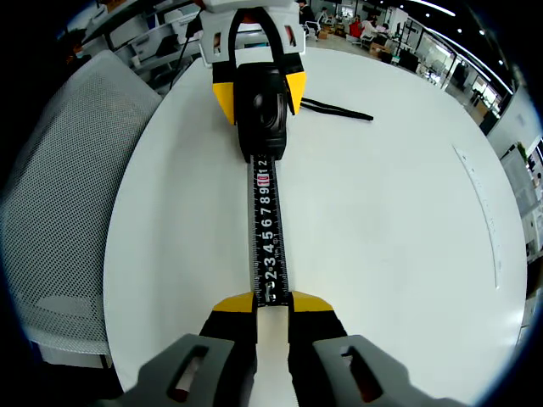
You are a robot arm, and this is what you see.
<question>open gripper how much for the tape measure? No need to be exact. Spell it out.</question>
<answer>Two centimetres</answer>
